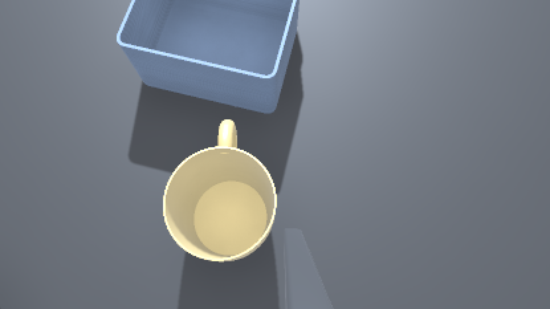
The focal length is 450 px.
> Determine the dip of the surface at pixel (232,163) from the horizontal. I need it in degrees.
86 deg.
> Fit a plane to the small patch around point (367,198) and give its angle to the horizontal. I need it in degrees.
0 deg.
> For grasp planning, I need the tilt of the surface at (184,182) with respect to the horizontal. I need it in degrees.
87 deg.
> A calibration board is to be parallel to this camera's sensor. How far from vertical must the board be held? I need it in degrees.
75 deg.
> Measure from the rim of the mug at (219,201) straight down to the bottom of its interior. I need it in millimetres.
74 mm.
